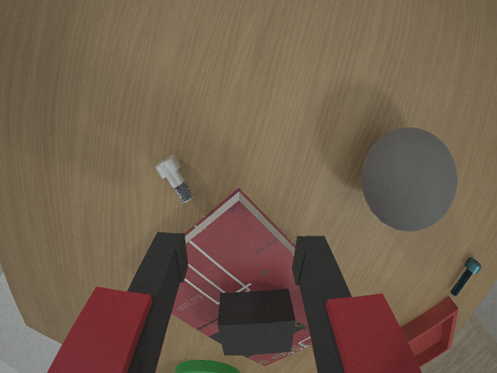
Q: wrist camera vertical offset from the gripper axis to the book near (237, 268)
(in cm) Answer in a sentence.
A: That's 4.1 centimetres down, gripper frame.
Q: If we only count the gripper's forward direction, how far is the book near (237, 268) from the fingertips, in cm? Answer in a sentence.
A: The book near (237, 268) is 3.4 centimetres ahead.
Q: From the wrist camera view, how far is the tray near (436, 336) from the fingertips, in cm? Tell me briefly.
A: Looks like 40.5 centimetres.
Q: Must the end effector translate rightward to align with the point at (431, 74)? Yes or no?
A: Yes
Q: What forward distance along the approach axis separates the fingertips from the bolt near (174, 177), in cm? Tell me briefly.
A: Around 4.5 centimetres forward.
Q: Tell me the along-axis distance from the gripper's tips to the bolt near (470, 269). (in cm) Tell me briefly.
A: 4.4 centimetres.
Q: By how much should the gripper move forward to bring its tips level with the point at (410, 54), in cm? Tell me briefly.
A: Estimated 6.2 centimetres.
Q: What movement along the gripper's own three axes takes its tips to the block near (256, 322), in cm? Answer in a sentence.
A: Go 1.2 centimetres to the right, 6.4 centimetres down and 0.2 centimetres forward.
